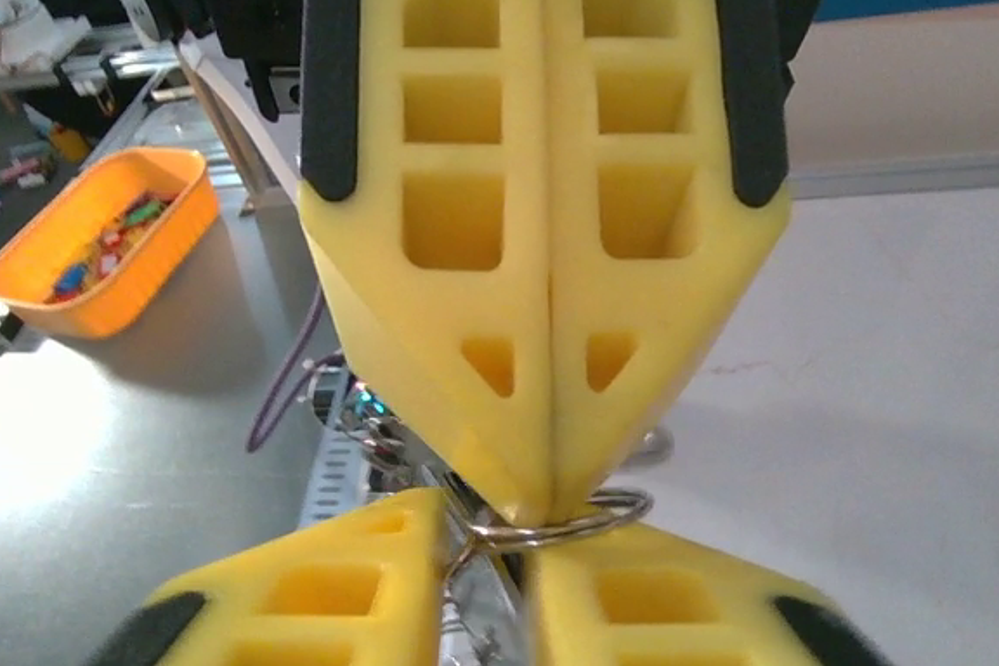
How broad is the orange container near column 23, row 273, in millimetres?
About 247 millimetres.
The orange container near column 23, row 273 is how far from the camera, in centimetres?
About 72.6 centimetres.
